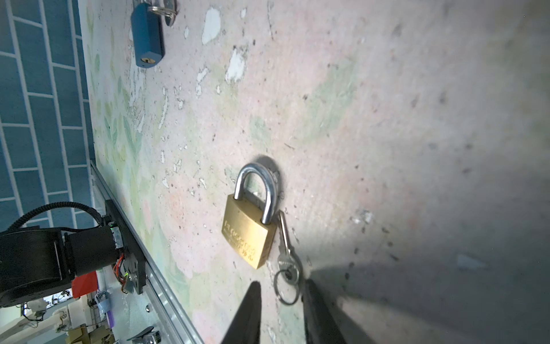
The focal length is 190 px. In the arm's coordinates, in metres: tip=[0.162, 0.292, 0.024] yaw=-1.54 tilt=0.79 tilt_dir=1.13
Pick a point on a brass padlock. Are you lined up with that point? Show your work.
Brass padlock: pixel (248, 230)
Going straight down, the gripper lands at: (291, 279)
Offset right in the picture ≈ -0.022 m
Offset up in the picture ≈ 0.023 m
Picture right, in the arm's axes = (cos(yaw), sin(yaw)) = (cos(-1.54), sin(-1.54)) = (0.031, -1.000)
Picture up, in the arm's axes = (-sin(yaw), cos(yaw)) = (1.000, 0.031)
Move = offset right × picture right + offset up × picture up = -0.022 × (0.031, -1.000) + 0.023 × (1.000, 0.031) = (0.022, 0.023) m
Goal = tip + move = (0.162, 0.292) + (0.022, 0.023) = (0.184, 0.315) m
Length of the move = √(0.022² + 0.023²) = 0.032 m
Lined up (within 0.02 m)? 0.032 ≥ 0.02, so no
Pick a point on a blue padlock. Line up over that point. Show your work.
Blue padlock: pixel (147, 35)
Going straight down, the gripper lands at: (291, 279)
Offset right in the picture ≈ -0.135 m
Offset up in the picture ≈ 0.150 m
Picture right, in the arm's axes = (cos(yaw), sin(yaw)) = (cos(-1.54), sin(-1.54)) = (0.031, -1.000)
Picture up, in the arm's axes = (-sin(yaw), cos(yaw)) = (1.000, 0.031)
Move = offset right × picture right + offset up × picture up = -0.135 × (0.031, -1.000) + 0.150 × (1.000, 0.031) = (0.146, 0.140) m
Goal = tip + move = (0.162, 0.292) + (0.146, 0.140) = (0.308, 0.432) m
Length of the move = √(0.146² + 0.140²) = 0.202 m
Lined up already (within 0.02 m)? 0.202 ≥ 0.02, so no
